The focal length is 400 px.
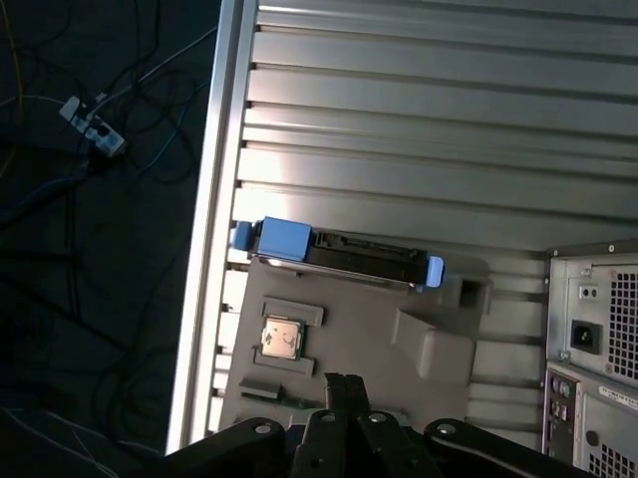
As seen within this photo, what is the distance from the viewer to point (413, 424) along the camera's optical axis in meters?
0.355

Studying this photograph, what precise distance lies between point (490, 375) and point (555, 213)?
6.47 inches

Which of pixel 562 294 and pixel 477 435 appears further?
pixel 562 294

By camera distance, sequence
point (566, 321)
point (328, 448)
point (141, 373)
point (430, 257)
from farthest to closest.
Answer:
point (141, 373), point (566, 321), point (430, 257), point (328, 448)

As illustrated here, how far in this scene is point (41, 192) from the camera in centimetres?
122.0

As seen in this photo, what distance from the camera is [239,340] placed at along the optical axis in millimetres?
364

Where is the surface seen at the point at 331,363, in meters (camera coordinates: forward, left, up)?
(0.360, -0.012, -0.110)

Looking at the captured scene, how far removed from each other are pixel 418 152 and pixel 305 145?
10.9 cm

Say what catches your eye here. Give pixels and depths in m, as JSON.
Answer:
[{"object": "disk", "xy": [334, 258], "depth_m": 0.218}, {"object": "grey fixture", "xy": [359, 308], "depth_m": 0.362}]

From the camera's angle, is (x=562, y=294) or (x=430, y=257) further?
(x=562, y=294)

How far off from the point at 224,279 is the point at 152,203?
3.135ft

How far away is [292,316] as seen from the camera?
35.5cm

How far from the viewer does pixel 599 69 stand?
14.86 inches

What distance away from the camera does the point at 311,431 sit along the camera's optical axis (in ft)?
0.342

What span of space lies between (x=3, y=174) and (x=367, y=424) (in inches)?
60.35

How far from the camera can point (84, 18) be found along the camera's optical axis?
4.157 ft

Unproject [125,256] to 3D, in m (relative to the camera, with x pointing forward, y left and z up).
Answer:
(1.206, 0.596, -0.038)

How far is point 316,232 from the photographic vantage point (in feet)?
0.724
